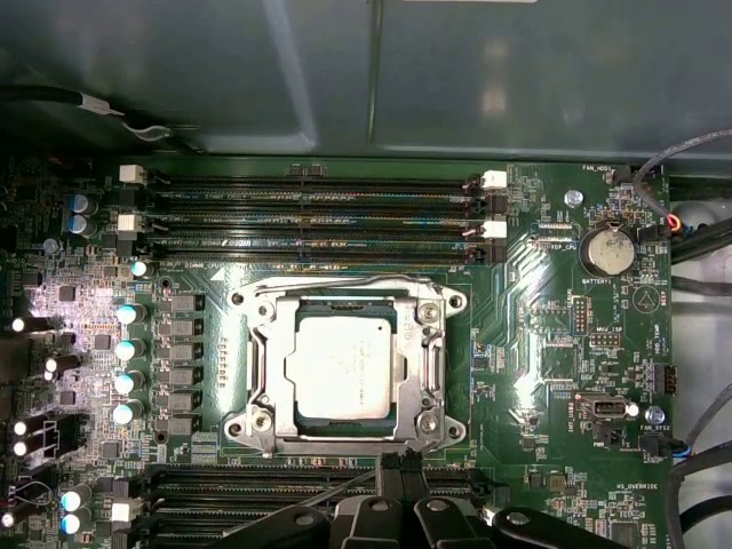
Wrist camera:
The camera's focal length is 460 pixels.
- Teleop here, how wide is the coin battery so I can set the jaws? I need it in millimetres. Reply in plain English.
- Close to 23 millimeters.
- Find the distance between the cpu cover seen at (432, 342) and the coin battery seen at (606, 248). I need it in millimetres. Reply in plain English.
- 85 millimeters or so.
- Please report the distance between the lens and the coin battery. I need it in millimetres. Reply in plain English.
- Around 192 millimeters.
